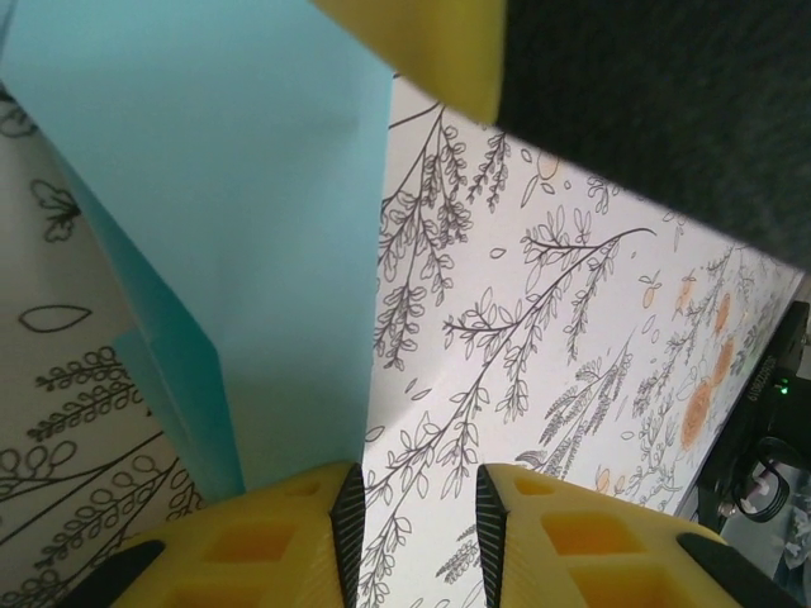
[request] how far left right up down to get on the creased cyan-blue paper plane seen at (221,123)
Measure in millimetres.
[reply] 28 mm left / 65 mm up.
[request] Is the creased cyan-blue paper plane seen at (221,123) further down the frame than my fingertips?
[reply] No.
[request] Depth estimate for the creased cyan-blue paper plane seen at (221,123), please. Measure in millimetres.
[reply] Roughly 67 mm.
